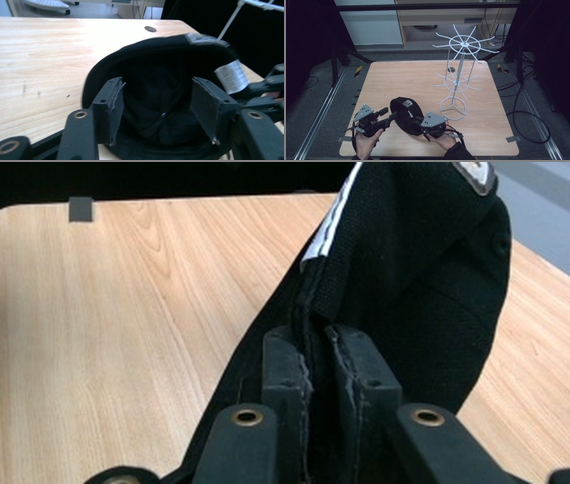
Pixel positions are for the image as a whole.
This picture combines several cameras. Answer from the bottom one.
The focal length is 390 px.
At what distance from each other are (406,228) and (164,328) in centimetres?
20.4

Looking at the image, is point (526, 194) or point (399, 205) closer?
point (399, 205)

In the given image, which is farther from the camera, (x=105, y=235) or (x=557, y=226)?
(x=557, y=226)

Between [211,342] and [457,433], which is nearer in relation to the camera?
[457,433]

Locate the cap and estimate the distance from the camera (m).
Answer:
(428,261), 0.132 m

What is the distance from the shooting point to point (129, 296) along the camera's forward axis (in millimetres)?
300

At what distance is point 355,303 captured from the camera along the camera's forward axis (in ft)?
0.432

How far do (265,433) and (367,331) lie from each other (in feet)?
0.282

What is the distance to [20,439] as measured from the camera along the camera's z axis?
0.202 meters

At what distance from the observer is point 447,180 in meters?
0.119

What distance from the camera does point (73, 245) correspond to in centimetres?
33.7

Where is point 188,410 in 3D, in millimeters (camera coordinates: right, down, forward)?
(-60, 55, 235)

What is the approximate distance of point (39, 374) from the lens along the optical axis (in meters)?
0.234

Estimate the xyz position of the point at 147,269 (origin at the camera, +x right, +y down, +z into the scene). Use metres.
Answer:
(-0.119, -0.045, 0.330)

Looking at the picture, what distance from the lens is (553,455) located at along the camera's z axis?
26.4 cm

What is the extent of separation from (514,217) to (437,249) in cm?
145.3

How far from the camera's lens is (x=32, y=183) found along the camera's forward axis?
1.030m

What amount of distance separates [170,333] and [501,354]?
0.281m
